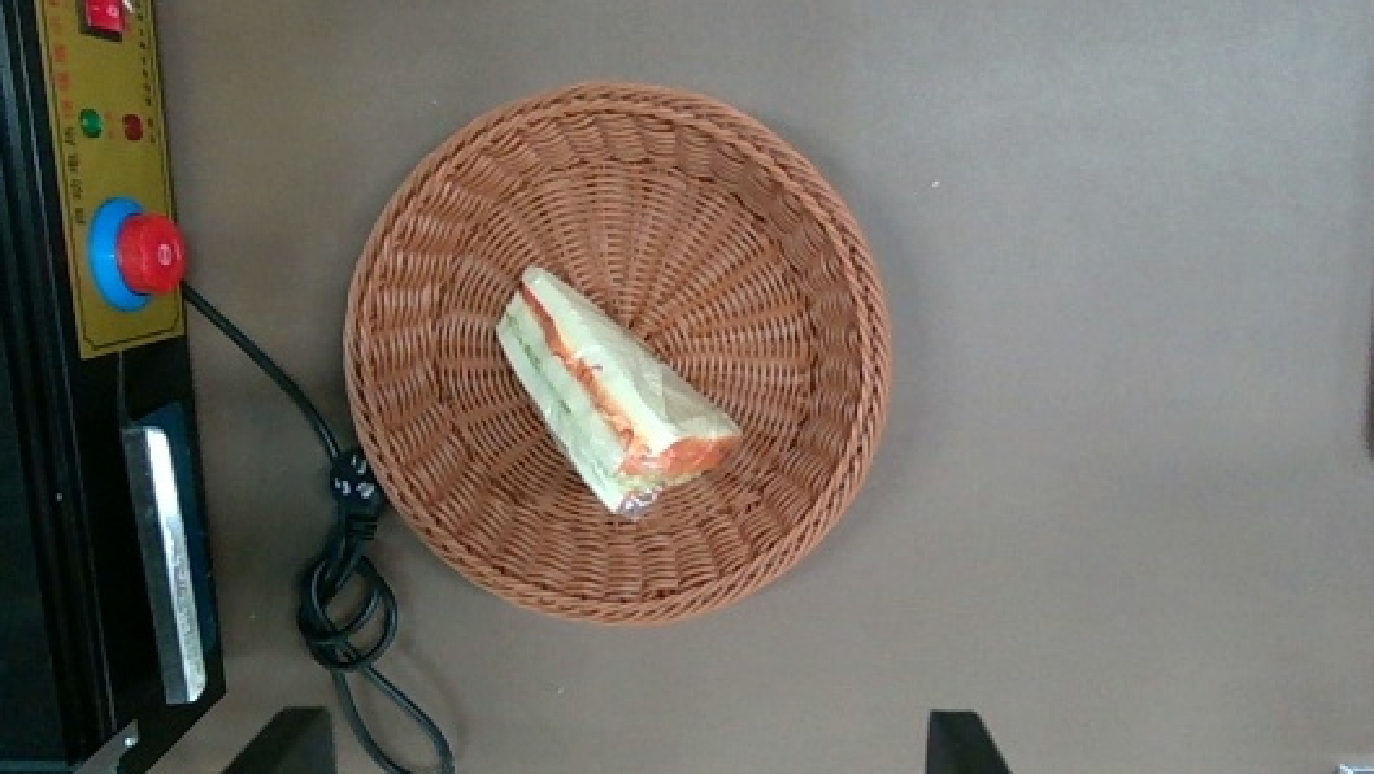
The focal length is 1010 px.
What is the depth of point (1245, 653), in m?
0.622
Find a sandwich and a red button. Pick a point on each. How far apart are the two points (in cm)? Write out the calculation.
Sandwich: pixel (616, 393), depth ≈ 49.0 cm
Red button: pixel (149, 250), depth ≈ 50.8 cm
Offset across the image ≈ 25.0 cm
Depth offset = 50.8 − 49.0 = 1.8 cm
Total distance = √(offset across the image² + depth offset²) = √(25.0² + 1.8²) = 25.1 cm
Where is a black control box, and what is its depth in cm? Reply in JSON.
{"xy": [32, 287], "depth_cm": 46.1}
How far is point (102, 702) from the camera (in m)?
0.503
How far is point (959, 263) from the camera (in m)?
0.578
